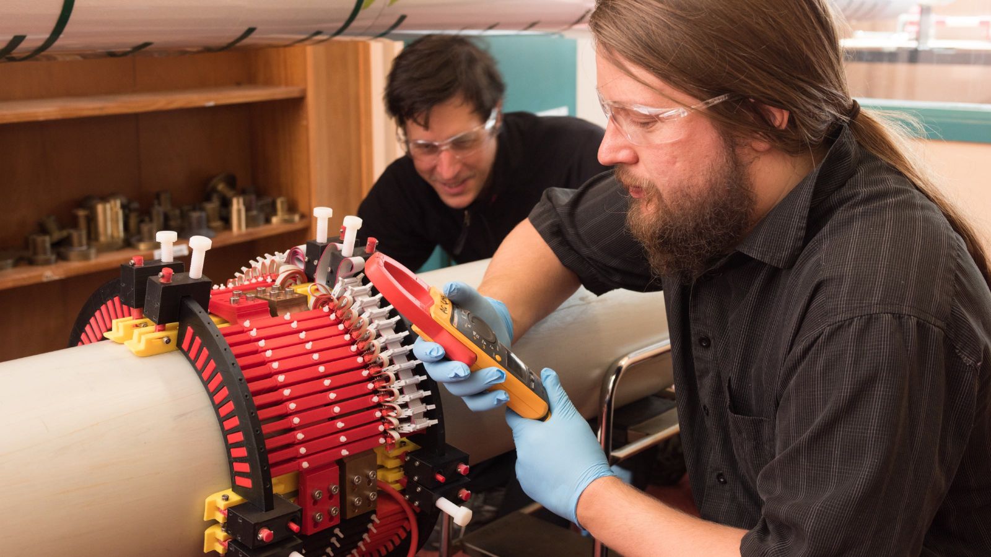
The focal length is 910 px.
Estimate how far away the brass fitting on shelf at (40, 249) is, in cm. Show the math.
Endpoints: (42, 233), (42, 265)
Physical size ≈ 7.5 cm
Size in pixels = 265 - 233 = 32 px
Distance = focal length · physical size / size in pixels = 910 · 7.5 / 32 = 213.3 cm
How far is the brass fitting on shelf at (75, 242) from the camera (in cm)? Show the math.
Endpoints: (59, 249), (95, 249)
Physical size ≈ 8.6 cm
Size in pixels = 95 - 59 = 36 px
Distance = focal length · physical size / size in pixels = 910 · 8.6 / 36 = 217.4 cm
